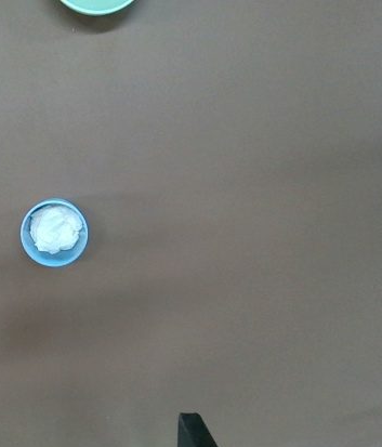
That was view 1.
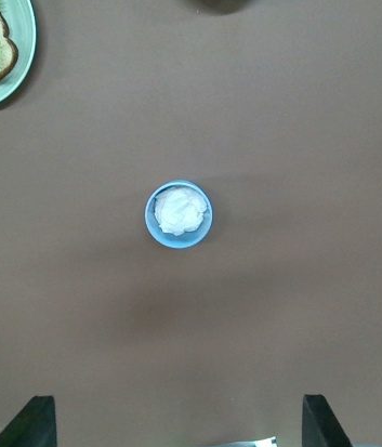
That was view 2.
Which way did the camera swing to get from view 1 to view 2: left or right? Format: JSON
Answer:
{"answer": "left"}
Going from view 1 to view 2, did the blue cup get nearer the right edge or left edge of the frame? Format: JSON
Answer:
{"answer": "right edge"}
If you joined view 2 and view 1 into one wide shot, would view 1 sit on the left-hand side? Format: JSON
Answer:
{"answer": "no"}
